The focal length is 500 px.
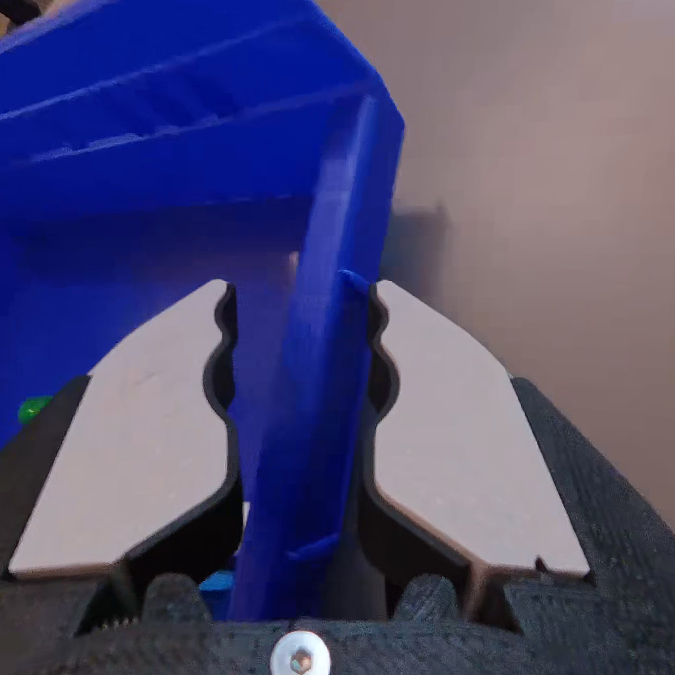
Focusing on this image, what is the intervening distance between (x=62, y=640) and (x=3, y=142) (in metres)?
0.257

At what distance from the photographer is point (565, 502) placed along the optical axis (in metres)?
0.074

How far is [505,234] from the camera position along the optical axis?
0.174m

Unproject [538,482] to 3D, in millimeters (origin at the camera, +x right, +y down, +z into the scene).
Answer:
(29, 21, 77)

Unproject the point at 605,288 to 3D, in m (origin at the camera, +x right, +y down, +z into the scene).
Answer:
(0.080, -0.015, 0.156)

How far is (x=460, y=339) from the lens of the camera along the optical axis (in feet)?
0.349

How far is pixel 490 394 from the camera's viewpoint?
0.305 ft

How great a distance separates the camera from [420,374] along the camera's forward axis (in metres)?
0.096

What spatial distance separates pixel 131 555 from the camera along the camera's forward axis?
0.063 m

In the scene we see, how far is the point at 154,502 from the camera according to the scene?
69mm

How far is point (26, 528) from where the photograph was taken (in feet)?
0.211

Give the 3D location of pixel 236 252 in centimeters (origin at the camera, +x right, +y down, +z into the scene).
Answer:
(-4.7, -4.0, 22.8)

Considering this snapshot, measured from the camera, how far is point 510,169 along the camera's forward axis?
178 mm
